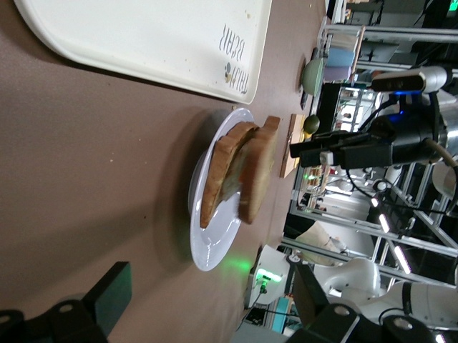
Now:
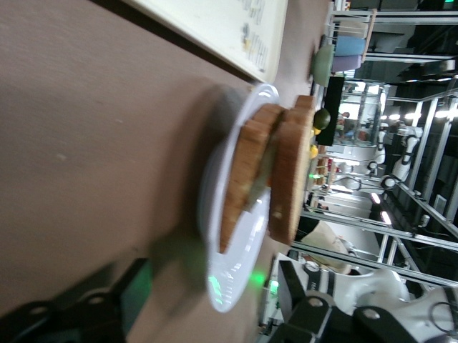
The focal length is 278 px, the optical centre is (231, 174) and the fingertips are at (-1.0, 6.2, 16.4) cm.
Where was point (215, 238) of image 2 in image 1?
[197, 216]
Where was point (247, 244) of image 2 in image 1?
[227, 226]
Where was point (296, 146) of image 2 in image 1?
[256, 156]
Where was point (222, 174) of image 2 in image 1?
[202, 172]
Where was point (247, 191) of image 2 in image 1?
[220, 184]
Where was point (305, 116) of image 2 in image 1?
[269, 136]
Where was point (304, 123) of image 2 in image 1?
[266, 141]
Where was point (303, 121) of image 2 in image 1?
[266, 140]
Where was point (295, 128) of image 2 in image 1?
[256, 143]
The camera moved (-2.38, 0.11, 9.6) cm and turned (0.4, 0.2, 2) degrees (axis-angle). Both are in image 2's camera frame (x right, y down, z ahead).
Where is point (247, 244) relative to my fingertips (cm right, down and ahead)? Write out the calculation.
In image 1: (227, 226)
Lens distortion: small
Without the rotation = (227, 226) rotated by (-0.4, -0.2, -2) degrees = (228, 228)
Disparity in x = 228 - 247 = -19 px
Pixels from centre = 228 - 231 = -3 px
Depth = (focal length · move right - pixels from centre · move ahead) / disparity = (278 · (-2.38) - (-3) · 9.6) / (-19) = (-661.64 - (-28.8)) / (-19) = -632.84 / (-19) = 33.3 cm
Right of the camera = (x - centre x) · depth / focal length = (247 - 231) · 33.3 / 278 = 1.9 cm
Down from the camera = (y - centre y) · depth / focal length = (244 - 174) · 33.3 / 278 = 8.4 cm
Offset = (right, down, depth) - fingertips = (1.9, 8.4, 33.3) - (-1.0, 6.2, 16.4) = (2.9, 2.2, 16.9) cm
If I closed now, would that point be between the fingertips? no
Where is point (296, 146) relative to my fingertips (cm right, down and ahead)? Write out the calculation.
In image 1: (256, 156)
Lens distortion: small
Without the rotation = (256, 156) rotated by (-0.4, -0.2, -2) degrees = (254, 157)
Disparity in x = 254 - 296 = -42 px
Pixels from centre = 254 - 231 = 23 px
Depth = (focal length · move right - pixels from centre · move ahead) / disparity = (278 · (-2.38) - 23 · 9.6) / (-42) = (-661.64 - 220.8) / (-42) = -882.44 / (-42) = 21.0 cm
Right of the camera = (x - centre x) · depth / focal length = (296 - 231) · 21.0 / 278 = 4.9 cm
Down from the camera = (y - centre y) · depth / focal length = (146 - 174) · 21.0 / 278 = -2.1 cm
Offset = (right, down, depth) - fingertips = (4.9, -2.1, 21.0) - (-1.0, 6.2, 16.4) = (5.9, -8.3, 4.6) cm
If I closed now, would that point be between the fingertips? no
